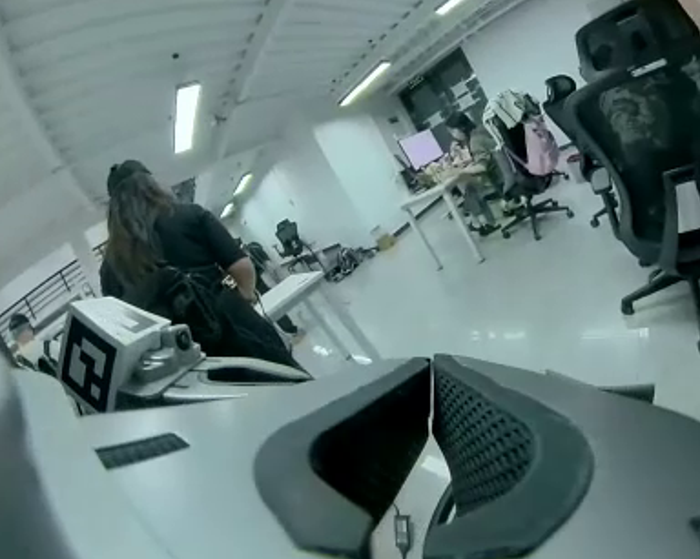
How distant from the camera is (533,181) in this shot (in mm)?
1752

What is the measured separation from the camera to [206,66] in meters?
2.253

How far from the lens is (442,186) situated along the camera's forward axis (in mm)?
2032

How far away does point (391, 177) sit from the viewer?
4858 mm

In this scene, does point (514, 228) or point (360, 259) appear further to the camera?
point (360, 259)

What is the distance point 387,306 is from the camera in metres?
2.631

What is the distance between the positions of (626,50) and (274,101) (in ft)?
14.087

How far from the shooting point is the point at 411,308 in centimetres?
232.2

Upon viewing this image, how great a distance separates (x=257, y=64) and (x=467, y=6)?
9.661ft

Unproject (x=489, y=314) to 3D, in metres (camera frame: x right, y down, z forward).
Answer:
(0.851, 0.245, 1.596)

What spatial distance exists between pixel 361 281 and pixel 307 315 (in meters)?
0.834

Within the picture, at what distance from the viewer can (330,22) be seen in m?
2.340

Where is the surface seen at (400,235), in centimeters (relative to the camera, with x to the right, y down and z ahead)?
(86.7, -76.4, 480.8)

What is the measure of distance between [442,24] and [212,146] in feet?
13.035

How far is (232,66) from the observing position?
96.64 inches

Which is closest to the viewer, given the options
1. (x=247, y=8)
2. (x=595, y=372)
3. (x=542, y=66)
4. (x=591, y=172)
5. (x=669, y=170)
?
(x=669, y=170)

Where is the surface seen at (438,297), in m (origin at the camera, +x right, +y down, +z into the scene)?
(0.707, 0.164, 2.195)

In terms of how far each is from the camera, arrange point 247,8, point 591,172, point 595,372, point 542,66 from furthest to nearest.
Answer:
point 542,66 → point 247,8 → point 591,172 → point 595,372

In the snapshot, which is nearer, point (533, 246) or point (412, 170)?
point (533, 246)

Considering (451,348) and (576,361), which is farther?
(451,348)

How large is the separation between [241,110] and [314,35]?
1.362 m

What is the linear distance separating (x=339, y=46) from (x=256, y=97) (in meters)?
1.316

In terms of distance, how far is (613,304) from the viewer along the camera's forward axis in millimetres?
960
